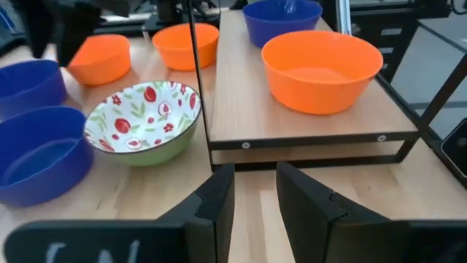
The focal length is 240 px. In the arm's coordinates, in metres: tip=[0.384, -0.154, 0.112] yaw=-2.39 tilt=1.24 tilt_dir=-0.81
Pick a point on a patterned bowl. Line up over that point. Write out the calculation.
Patterned bowl: pixel (140, 125)
Going straight down, the gripper lands: below the image
Offset right in the image ≈ -0.129 m
Offset up in the image ≈ 0.160 m
Image right, in the arm's axes = (cos(yaw), sin(yaw)) = (cos(-2.39), sin(-2.39)) = (-0.731, -0.683)
Image up, in the arm's axes = (-sin(yaw), cos(yaw)) = (0.683, -0.731)
Move = offset right × image right + offset up × image up = -0.129 × (-0.731, -0.683) + 0.160 × (0.683, -0.731) = (0.204, -0.029) m
New position = tip + move = (0.384, -0.154) + (0.204, -0.029) = (0.588, -0.183) m
Distance to move = √(0.204² + (-0.029)²) = 0.206 m
Already lined up (within 0.02 m)? 0.206 ≥ 0.02, so no
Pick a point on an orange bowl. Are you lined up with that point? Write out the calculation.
Orange bowl: pixel (323, 64)
Going straight down, the gripper lands: below the image
Offset right in the image ≈ 0.098 m
Offset up in the image ≈ 0.206 m
Image right, in the arm's axes = (cos(yaw), sin(yaw)) = (cos(-2.39), sin(-2.39)) = (-0.731, -0.683)
Image up, in the arm's axes = (-sin(yaw), cos(yaw)) = (0.683, -0.731)
Move = offset right × image right + offset up × image up = 0.098 × (-0.731, -0.683) + 0.206 × (0.683, -0.731) = (0.069, -0.218) m
New position = tip + move = (0.384, -0.154) + (0.069, -0.218) = (0.453, -0.372) m
Distance to move = √(0.069² + (-0.218)²) = 0.229 m
Lined up (within 0.02 m)? 0.229 ≥ 0.02, so no
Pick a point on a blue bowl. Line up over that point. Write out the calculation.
Blue bowl: pixel (46, 152)
Going straight down, the gripper lands: below the image
Offset right in the image ≈ -0.244 m
Offset up in the image ≈ 0.136 m
Image right, in the arm's axes = (cos(yaw), sin(yaw)) = (cos(-2.39), sin(-2.39)) = (-0.731, -0.683)
Image up, in the arm's axes = (-sin(yaw), cos(yaw)) = (0.683, -0.731)
Move = offset right × image right + offset up × image up = -0.244 × (-0.731, -0.683) + 0.136 × (0.683, -0.731) = (0.271, 0.067) m
New position = tip + move = (0.384, -0.154) + (0.271, 0.067) = (0.655, -0.087) m
Distance to move = √(0.271² + 0.067²) = 0.279 m
Already lined up (within 0.02 m)? 0.279 ≥ 0.02, so no
